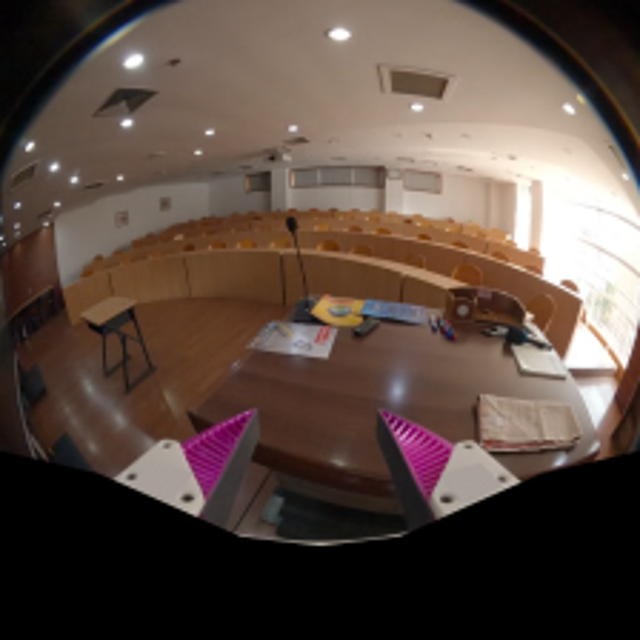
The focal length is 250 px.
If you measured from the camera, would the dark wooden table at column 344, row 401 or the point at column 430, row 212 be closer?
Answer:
The dark wooden table at column 344, row 401 is closest.
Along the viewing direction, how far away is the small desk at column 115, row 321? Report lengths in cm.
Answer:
It's 152.9 centimeters away.
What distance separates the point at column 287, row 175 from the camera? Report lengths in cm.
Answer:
Roughly 686.8 centimeters.
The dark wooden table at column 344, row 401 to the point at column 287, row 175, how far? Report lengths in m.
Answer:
It comes to 7.905 meters.
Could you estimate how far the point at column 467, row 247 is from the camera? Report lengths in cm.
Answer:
That's 346.8 centimeters.
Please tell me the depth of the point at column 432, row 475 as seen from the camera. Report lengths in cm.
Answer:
That's 7.9 centimeters.
